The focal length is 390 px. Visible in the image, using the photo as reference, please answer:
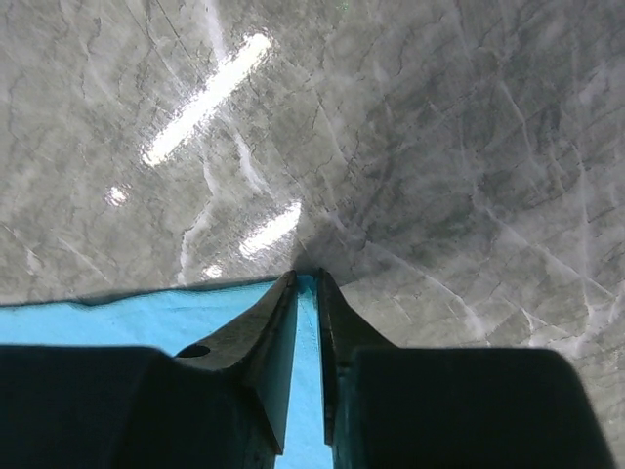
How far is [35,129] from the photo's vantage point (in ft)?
0.43

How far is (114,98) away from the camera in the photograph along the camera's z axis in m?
0.12

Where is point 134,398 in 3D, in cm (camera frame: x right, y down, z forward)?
(-1.6, 1.4, 3.3)

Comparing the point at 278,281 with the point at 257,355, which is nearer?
the point at 257,355

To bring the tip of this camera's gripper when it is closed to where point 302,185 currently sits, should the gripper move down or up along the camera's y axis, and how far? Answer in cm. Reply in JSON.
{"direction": "up", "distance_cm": 3.4}

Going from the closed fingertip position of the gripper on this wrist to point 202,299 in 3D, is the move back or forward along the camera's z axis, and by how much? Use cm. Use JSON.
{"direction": "forward", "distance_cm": 1.9}

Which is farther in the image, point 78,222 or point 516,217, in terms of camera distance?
point 78,222

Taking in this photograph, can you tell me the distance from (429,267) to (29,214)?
16.2cm

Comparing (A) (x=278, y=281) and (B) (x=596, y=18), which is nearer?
(B) (x=596, y=18)

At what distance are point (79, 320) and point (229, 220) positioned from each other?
0.12 m

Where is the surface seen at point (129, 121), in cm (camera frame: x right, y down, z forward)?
(-6.2, -3.6, 12.5)

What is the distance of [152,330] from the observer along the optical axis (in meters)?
0.19

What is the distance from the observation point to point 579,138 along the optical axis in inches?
4.14

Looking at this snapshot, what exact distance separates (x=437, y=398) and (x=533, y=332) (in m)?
0.14

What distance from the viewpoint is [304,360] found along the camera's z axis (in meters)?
0.18

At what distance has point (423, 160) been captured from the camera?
116mm

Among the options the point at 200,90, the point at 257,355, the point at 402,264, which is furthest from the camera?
the point at 402,264

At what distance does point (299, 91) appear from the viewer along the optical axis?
11.0cm

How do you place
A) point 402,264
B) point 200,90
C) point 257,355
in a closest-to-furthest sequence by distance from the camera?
point 257,355
point 200,90
point 402,264

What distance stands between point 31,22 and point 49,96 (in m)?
0.02

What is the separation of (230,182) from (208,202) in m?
0.01

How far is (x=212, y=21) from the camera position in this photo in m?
0.10

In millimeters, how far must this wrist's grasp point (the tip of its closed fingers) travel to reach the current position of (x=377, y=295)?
28

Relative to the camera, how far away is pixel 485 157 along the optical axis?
0.11 meters

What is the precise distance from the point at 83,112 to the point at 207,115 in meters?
0.04

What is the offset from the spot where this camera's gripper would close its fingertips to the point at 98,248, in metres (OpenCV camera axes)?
(-0.089, -0.012, 0.013)

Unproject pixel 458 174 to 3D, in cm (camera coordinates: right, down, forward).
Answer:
(4.2, -1.8, 11.7)
